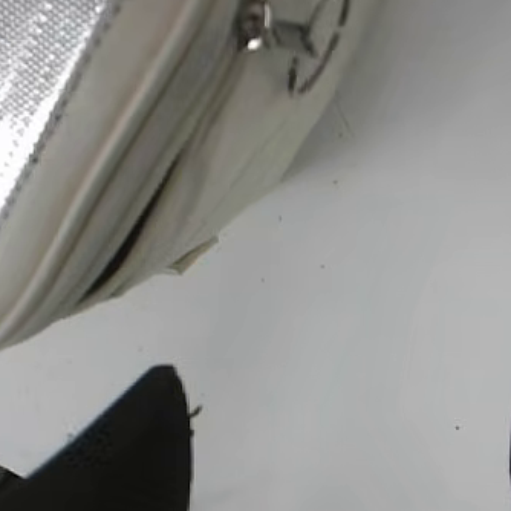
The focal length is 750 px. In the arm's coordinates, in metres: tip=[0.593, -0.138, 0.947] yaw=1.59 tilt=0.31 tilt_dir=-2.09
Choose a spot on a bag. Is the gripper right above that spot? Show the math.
Bag: at (68, 126)
Going straight down, the gripper lands at: (463, 219)
Error right in the image ≈ -0.061 m
Error up in the image ≈ 0.045 m
Image right, in the arm's axes = (cos(yaw), sin(yaw)) = (cos(1.59), sin(1.59)) = (-0.019, 1.000)
Image up, in the arm's axes = (-sin(yaw), cos(yaw)) = (-1.000, -0.019)
Move = error right × image right + error up × image up = -0.061 × (-0.019, 1.000) + 0.045 × (-1.000, -0.019) = (-0.044, -0.062) m
Target = tip + move = (0.593, -0.138) + (-0.044, -0.062) = (0.549, -0.200) m
Length of the move = √((-0.044)² + (-0.062)²) = 0.076 m
Lined up (within 0.02 m)? 0.076 ≥ 0.02, so no
